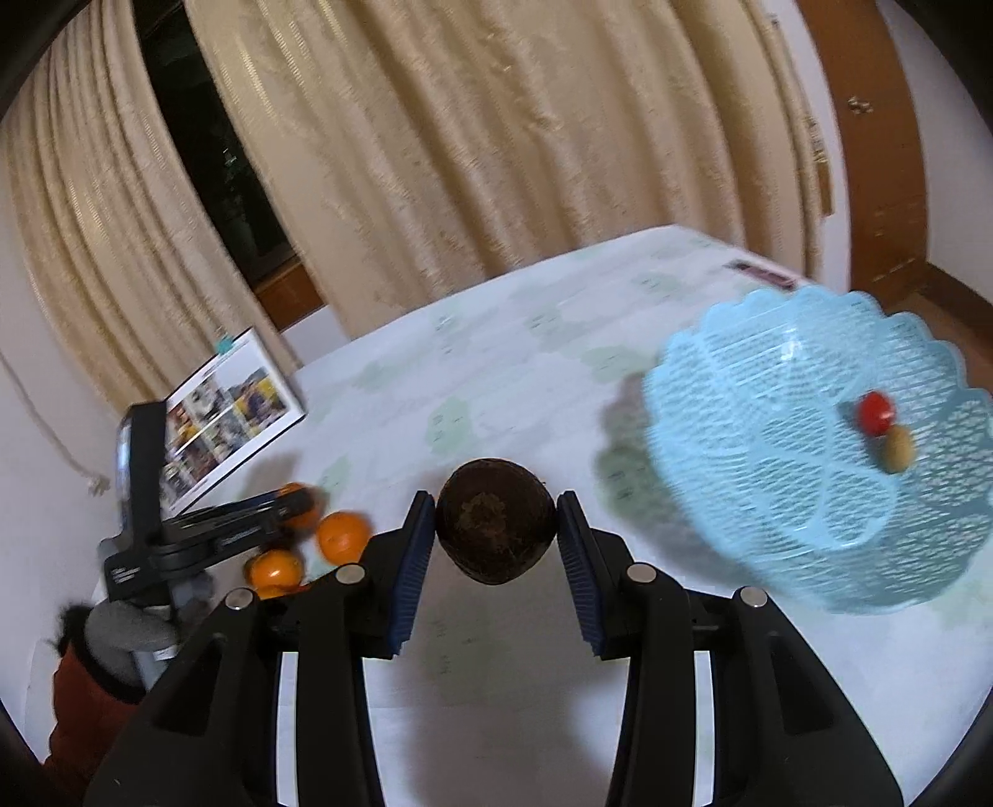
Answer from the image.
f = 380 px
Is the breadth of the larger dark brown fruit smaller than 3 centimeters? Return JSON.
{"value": false}
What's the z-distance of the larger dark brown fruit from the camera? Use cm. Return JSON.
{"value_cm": 11.2}
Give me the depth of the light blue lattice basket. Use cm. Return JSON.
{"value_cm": 19.7}
